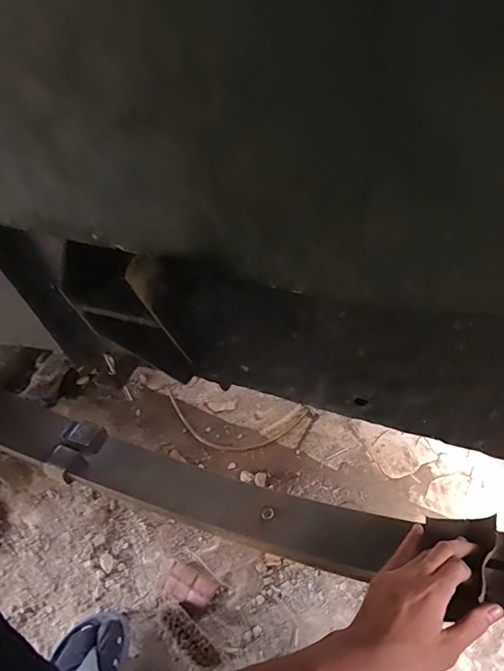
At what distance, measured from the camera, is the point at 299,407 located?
2.912 ft

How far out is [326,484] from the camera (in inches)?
30.04

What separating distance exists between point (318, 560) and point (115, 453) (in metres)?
0.28

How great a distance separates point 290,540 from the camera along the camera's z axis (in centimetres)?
46.7

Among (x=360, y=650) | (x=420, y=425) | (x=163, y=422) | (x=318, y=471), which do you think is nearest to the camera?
(x=420, y=425)

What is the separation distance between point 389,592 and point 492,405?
0.25 meters

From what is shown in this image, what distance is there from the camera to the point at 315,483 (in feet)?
2.52

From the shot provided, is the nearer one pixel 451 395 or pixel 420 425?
pixel 451 395

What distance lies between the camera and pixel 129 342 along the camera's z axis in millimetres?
233

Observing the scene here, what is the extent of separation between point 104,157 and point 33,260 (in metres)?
0.13

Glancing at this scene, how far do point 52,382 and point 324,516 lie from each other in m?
0.69

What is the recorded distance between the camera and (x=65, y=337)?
11.30 inches

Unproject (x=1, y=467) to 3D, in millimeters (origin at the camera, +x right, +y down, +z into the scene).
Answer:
(-435, 250, 848)

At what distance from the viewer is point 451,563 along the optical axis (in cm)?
34.4

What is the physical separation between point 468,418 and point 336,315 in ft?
0.29

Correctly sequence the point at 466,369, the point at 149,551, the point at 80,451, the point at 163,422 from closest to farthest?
the point at 466,369 → the point at 80,451 → the point at 149,551 → the point at 163,422

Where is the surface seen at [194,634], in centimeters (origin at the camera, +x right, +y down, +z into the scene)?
(-7.4, 41.5, 57.0)

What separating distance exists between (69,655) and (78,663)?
0.056 ft

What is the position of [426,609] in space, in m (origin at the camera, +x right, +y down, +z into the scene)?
(0.145, 0.230, 0.315)

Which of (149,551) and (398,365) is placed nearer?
(398,365)

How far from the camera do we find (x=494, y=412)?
0.19 metres

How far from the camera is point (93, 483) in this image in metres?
0.54

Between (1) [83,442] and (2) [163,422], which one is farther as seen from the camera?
(2) [163,422]
